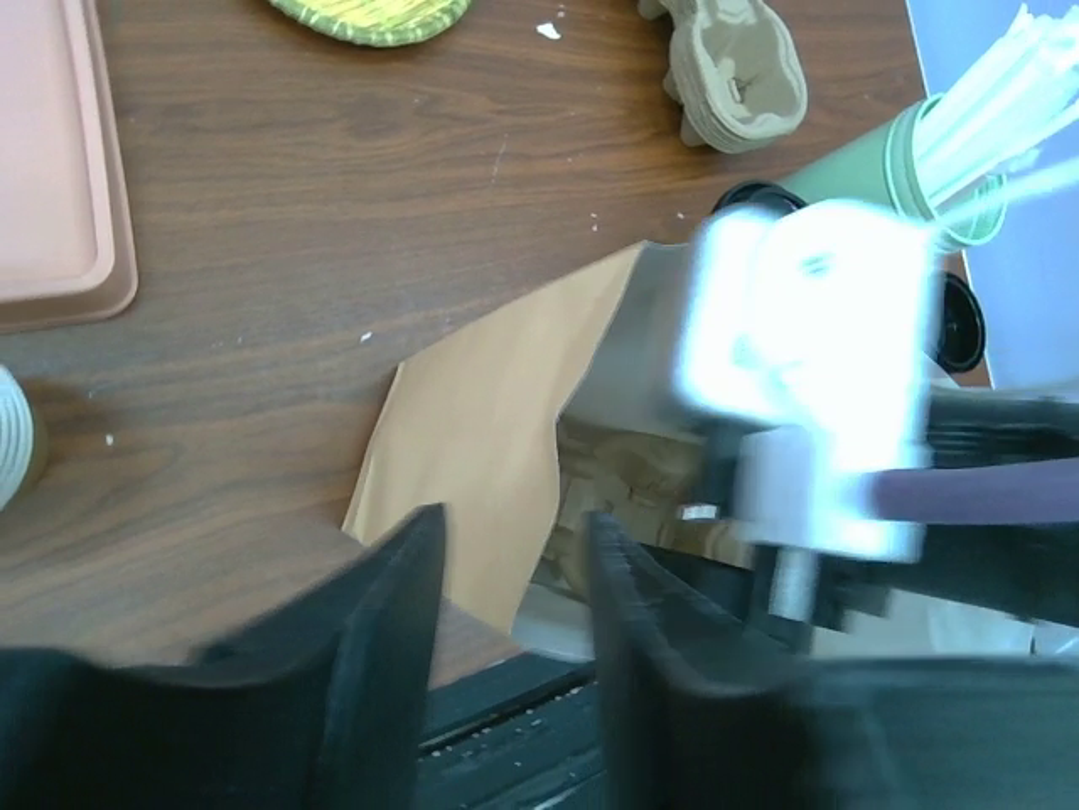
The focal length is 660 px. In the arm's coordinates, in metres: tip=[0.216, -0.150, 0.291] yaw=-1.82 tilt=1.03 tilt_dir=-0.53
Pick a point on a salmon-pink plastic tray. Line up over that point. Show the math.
Salmon-pink plastic tray: pixel (64, 218)
Going straight down, the gripper lands at: (338, 502)
Error right in the picture ≈ -0.146 m
Error up in the picture ≈ 0.145 m
Picture right, in the arm's axes = (cos(yaw), sin(yaw)) = (cos(-1.82), sin(-1.82)) = (-0.247, -0.969)
Picture up, in the arm's axes = (-sin(yaw), cos(yaw)) = (0.969, -0.247)
Move = error right × picture right + error up × picture up = -0.146 × (-0.247, -0.969) + 0.145 × (0.969, -0.247) = (0.177, 0.106) m
New position = tip + move = (0.216, -0.150) + (0.177, 0.106) = (0.393, -0.044) m
Length of the move = √(0.177² + 0.106²) = 0.206 m
Lined up before moving (within 0.02 m)? 0.206 ≥ 0.02, so no
